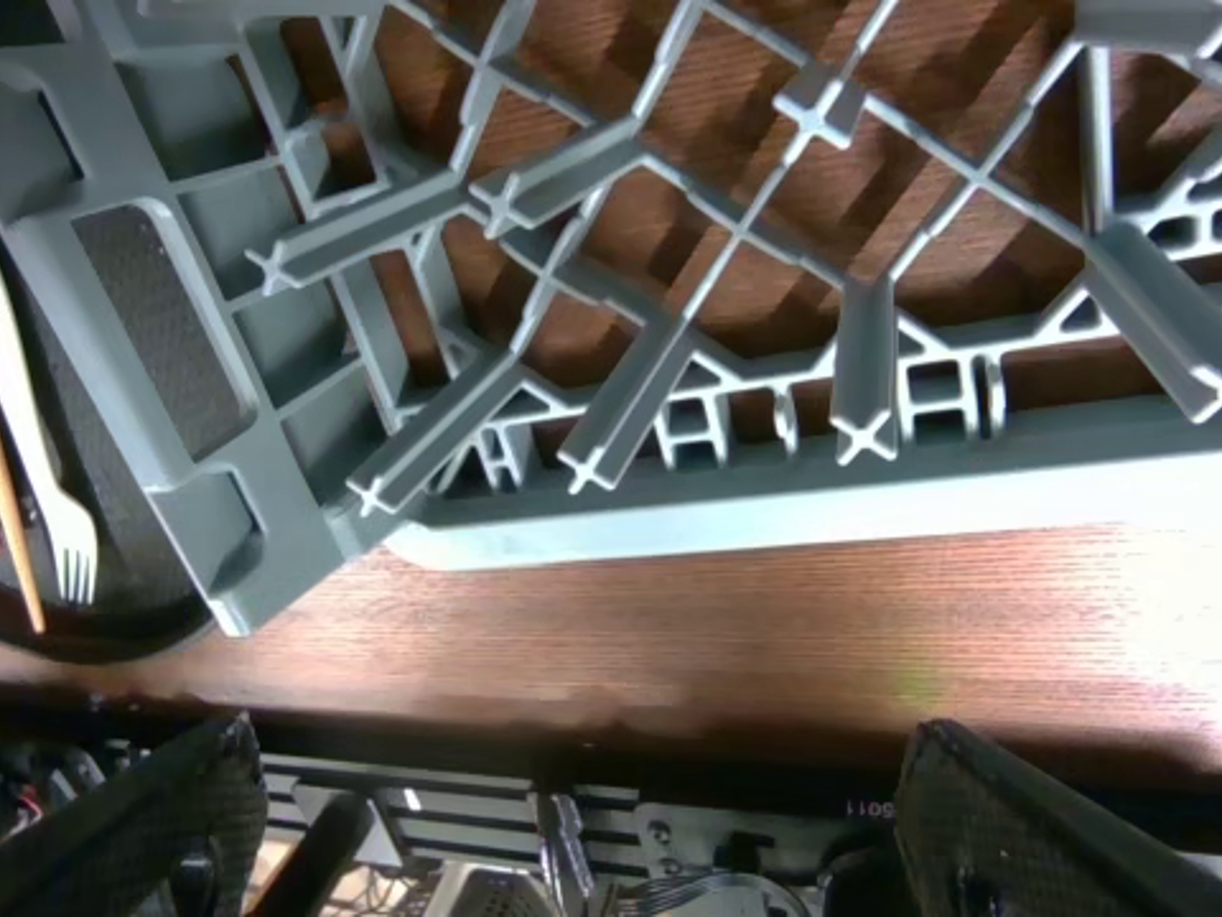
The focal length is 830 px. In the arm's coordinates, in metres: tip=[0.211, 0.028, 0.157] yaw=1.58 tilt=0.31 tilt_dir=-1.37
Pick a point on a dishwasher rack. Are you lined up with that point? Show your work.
Dishwasher rack: at (617, 383)
Spot straight below the gripper: (762, 320)
Gap right in the picture ≈ -0.025 m
Gap up in the picture ≈ 0.001 m
Picture right, in the arm's axes = (cos(yaw), sin(yaw)) = (cos(1.58), sin(1.58)) = (-0.009, 1.000)
Picture up, in the arm's axes = (-sin(yaw), cos(yaw)) = (-1.000, -0.009)
Move = gap right × picture right + gap up × picture up = -0.025 × (-0.009, 1.000) + 0.001 × (-1.000, -0.009) = (-0.001, -0.025) m
Goal = tip + move = (0.211, 0.028) + (-0.001, -0.025) = (0.210, 0.003) m
Length of the move = √((-0.001)² + (-0.025)²) = 0.025 m
Lined up (within 0.02 m)? 0.025 ≥ 0.02, so no
